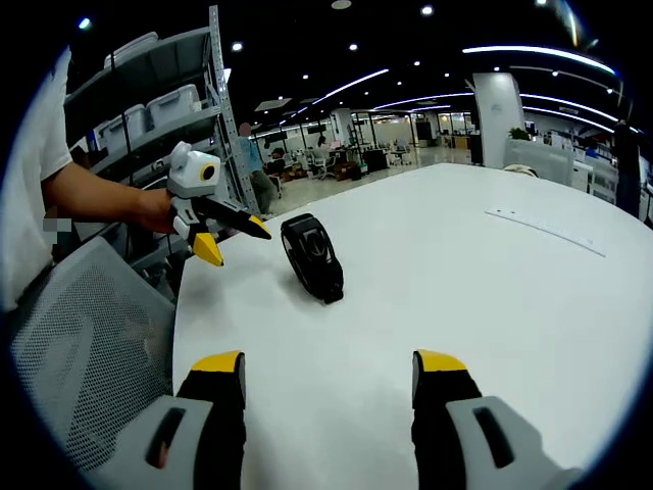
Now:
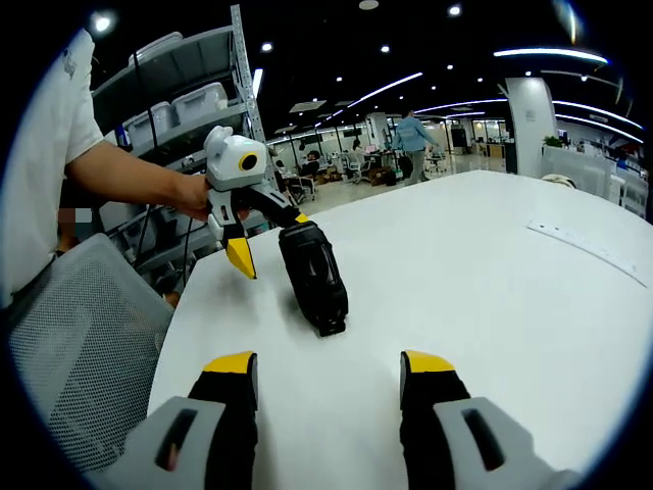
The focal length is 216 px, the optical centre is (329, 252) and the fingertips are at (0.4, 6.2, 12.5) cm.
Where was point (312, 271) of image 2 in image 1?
[317, 251]
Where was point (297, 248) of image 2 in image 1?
[303, 236]
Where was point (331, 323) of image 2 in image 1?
[331, 293]
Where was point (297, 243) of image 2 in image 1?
[301, 230]
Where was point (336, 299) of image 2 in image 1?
[333, 273]
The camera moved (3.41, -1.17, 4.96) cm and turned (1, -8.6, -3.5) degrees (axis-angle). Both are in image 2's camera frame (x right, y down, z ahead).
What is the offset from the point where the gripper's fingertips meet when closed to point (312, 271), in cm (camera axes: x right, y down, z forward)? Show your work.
Same point in image 1: (317, 251)
Lens distortion: small
Corrected for the turn = (317, 251) rotated by (-1, 8.6, 3.5) degrees = (349, 255)
Parallax in x = 349 - 312 = 37 px
Pixels from centre = 349 - 329 = 20 px
Depth = (focal length * move right - pixels from centre * move ahead) / parallax = (216 * 3.41 - 20 * 4.96) / 37 = (736.56 - 99.2) / 37 = 637.36 / 37 = 17.2 cm
Right of the camera = (x - centre x) * depth / focal length = (312 - 329) * 17.2 / 216 = -1.4 cm
Down from the camera = (y - centre y) * depth / focal length = (271 - 252) * 17.2 / 216 = 1.5 cm
Offset = (right, down, depth) - fingertips = (-1.4, 1.5, 17.2) - (0.4, 6.2, 12.5) = (-1.8, -4.7, 4.7) cm
Is that point where the fingertips would close? no
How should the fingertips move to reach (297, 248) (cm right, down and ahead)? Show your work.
Same point in image 1: (303, 236)
Lens distortion: small
Corrected for the turn = (303, 236) rotated by (-1, 8.6, 3.5) degrees = (336, 239)
Parallax in x = 336 - 297 = 39 px
Pixels from centre = 336 - 329 = 7 px
Depth = (focal length * move right - pixels from centre * move ahead) / parallax = (216 * 3.41 - 7 * 4.96) / 39 = (736.56 - 34.72) / 39 = 701.84 / 39 = 18.0 cm
Right of the camera = (x - centre x) * depth / focal length = (297 - 329) * 18.0 / 216 = -2.7 cm
Down from the camera = (y - centre y) * depth / focal length = (248 - 252) * 18.0 / 216 = -0.3 cm
Offset = (right, down, depth) - fingertips = (-2.7, -0.3, 18.0) - (0.4, 6.2, 12.5) = (-3.1, -6.5, 5.5) cm
Is that point where the fingertips would close? no
